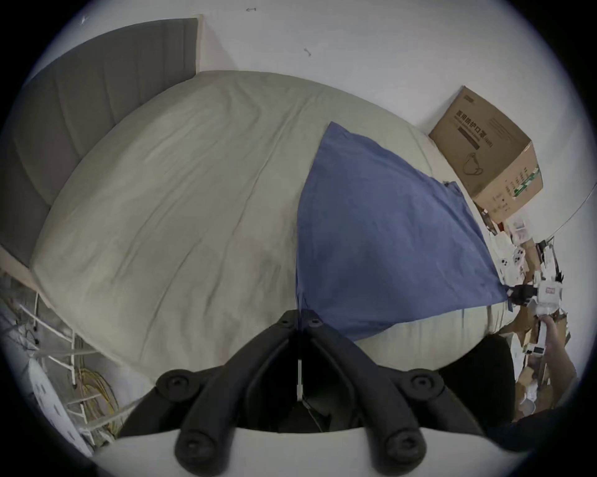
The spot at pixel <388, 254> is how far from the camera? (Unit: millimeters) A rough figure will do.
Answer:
253 millimetres.
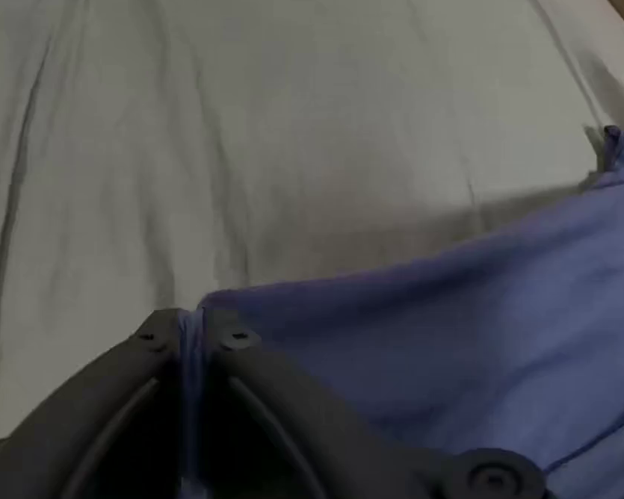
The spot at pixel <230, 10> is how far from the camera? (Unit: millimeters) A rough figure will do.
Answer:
254 millimetres.
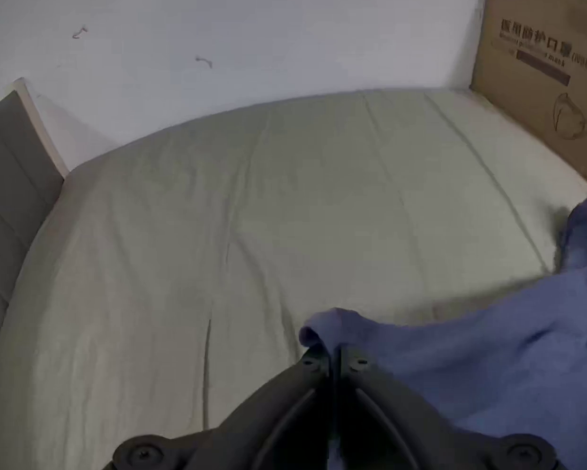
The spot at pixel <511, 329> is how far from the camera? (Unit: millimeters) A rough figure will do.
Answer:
220 millimetres.
